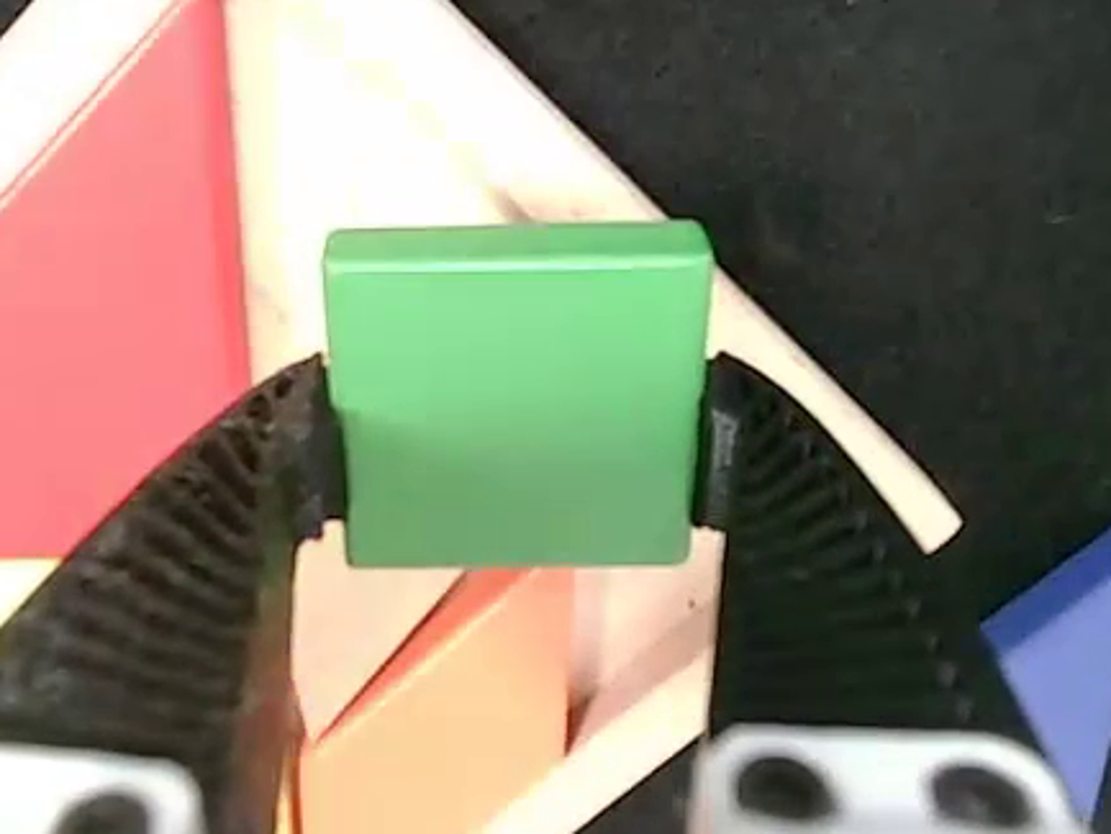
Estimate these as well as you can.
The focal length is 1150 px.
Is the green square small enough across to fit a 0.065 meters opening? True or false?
True.
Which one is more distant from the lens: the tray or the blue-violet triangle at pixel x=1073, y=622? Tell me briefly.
The farther one is the blue-violet triangle.
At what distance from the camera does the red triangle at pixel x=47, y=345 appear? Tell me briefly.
Around 0.133 meters.
